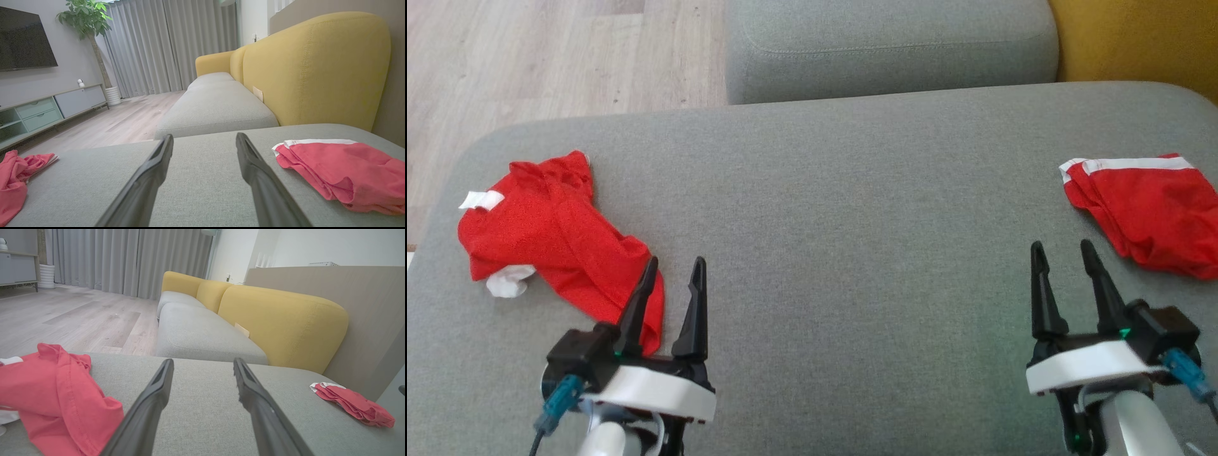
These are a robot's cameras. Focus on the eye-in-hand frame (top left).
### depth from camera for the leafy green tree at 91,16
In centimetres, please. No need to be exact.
260

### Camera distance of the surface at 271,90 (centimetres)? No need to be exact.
75

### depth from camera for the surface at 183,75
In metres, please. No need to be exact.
3.73

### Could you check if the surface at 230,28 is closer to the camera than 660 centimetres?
yes

